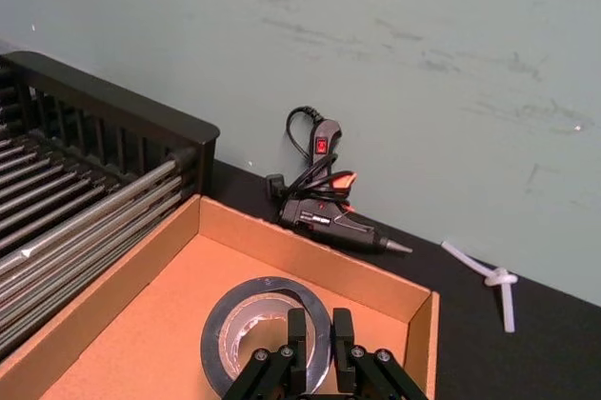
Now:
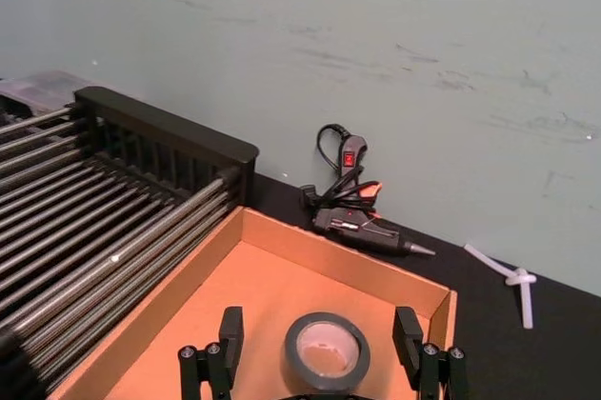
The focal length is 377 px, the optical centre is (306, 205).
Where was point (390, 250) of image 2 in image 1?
[364, 246]
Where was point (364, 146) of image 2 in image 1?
[338, 131]
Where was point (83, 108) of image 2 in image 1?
[11, 75]
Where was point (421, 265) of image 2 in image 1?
[398, 263]
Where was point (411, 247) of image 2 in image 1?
[387, 243]
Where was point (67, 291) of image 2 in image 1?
out of view
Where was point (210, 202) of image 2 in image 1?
[159, 188]
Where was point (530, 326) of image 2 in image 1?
[511, 330]
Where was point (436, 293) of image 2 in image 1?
[416, 295]
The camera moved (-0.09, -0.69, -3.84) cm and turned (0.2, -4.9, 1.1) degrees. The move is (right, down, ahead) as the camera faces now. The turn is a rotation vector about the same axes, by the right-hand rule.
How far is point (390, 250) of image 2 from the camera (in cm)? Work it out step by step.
In image 1: (364, 246)
Lens distortion: small
Without the rotation = (364, 246) rotated by (-0.2, 4.9, -1.1) degrees = (398, 247)
Disparity in x = 398 − 390 = 8 px, too small to triangulate
Depth ≈ 37.3 cm
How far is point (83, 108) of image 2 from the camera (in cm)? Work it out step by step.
In image 1: (11, 75)
Lens distortion: small
Without the rotation = (11, 75) rotated by (-0.2, 4.9, -1.1) degrees = (58, 89)
Disparity in x = 58 − 83 = -25 px
Pixels from centre = 58 − 306 = -248 px
Depth = (focal length × move right − pixels from centre × move ahead) ÷ disparity = (377 × (-0.09) − (-248) × (-3.84)) ÷ (-25) = (-33.93 − 952.32) ÷ (-25) = -986.25 ÷ (-25) = 39.5 cm
